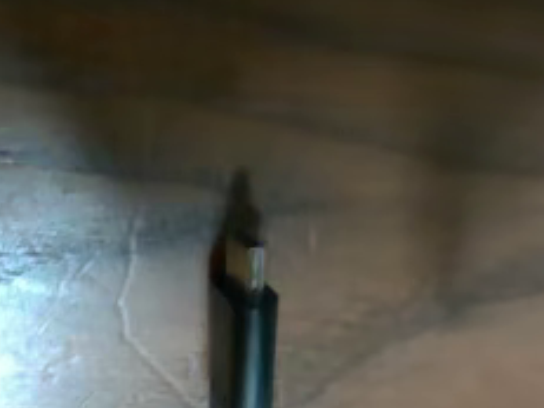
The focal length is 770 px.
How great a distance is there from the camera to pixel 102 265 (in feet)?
0.328

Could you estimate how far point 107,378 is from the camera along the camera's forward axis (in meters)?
0.108

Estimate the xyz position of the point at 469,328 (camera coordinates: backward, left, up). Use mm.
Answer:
(-122, -29, -19)

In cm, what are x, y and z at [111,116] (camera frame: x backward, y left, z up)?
(-9.2, 2.0, 1.1)

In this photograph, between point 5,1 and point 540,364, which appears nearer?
point 5,1

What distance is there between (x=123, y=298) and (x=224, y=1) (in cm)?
4.1

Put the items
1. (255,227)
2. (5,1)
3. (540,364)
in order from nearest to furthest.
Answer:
(5,1)
(255,227)
(540,364)

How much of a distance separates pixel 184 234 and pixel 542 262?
0.054m

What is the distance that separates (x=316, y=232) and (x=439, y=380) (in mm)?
35

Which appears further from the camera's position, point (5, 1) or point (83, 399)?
point (83, 399)

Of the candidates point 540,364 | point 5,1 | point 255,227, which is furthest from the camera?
point 540,364

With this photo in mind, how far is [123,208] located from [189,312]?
0.062ft

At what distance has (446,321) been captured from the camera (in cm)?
12.0

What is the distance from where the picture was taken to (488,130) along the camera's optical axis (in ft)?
0.357

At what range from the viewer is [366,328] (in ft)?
0.383

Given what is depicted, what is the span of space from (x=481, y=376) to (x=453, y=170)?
3.7 centimetres

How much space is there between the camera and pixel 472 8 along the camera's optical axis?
0.331ft

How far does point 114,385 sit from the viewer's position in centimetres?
10.8

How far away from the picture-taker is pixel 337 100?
3.96 inches

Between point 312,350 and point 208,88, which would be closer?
point 208,88

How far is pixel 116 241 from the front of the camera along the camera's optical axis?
0.326ft

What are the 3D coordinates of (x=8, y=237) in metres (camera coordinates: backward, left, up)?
(-0.094, 0.034, -0.004)
